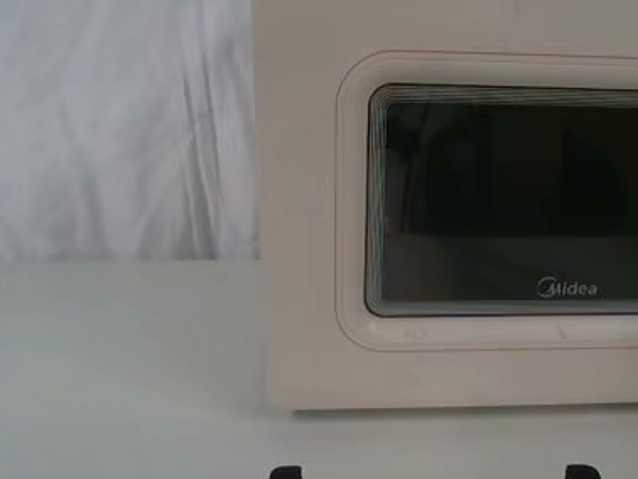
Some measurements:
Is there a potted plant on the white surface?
No, there is no potted plant on the white surface.
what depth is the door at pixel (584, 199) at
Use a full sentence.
The z-distance from the camera to the door at pixel (584, 199) is 33.7 centimetres.
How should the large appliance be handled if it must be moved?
It should be supported firmly from beneath on both sides and kept level, without pressing on its dark window.
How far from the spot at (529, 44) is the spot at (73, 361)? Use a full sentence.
distance from the spot at (73, 361) to the spot at (529, 44) is roughly 35.7 centimetres
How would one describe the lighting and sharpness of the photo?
The lighting is dim and fairly even, and the image is somewhat soft.
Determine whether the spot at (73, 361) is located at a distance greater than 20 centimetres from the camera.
Yep
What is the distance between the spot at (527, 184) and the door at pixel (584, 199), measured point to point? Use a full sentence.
The actual distance between the spot at (527, 184) and the door at pixel (584, 199) is close to 3.3 centimetres.
